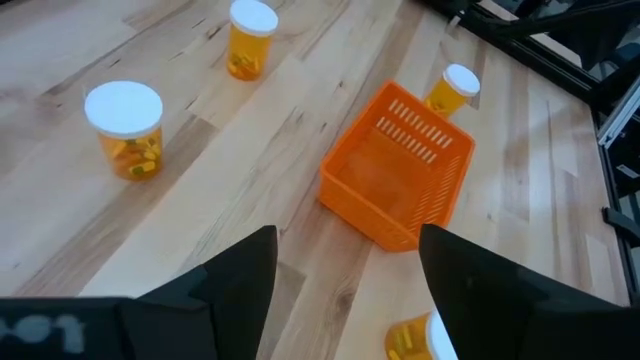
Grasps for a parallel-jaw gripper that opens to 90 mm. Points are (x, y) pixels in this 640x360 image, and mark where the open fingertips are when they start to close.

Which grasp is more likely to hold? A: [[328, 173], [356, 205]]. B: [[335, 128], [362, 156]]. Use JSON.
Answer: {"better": "B", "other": "too_narrow"}

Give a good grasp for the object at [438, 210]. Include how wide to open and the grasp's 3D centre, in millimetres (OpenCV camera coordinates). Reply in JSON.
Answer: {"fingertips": [[338, 127], [365, 146]], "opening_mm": 32, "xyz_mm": [29, -45, 318]}

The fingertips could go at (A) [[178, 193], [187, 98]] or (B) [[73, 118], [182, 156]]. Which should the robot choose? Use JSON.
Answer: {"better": "B", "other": "slips"}

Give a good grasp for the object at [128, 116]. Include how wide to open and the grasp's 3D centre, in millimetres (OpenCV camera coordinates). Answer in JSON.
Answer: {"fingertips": [[77, 142], [179, 128]], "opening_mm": 66, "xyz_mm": [-138, -35, 233]}

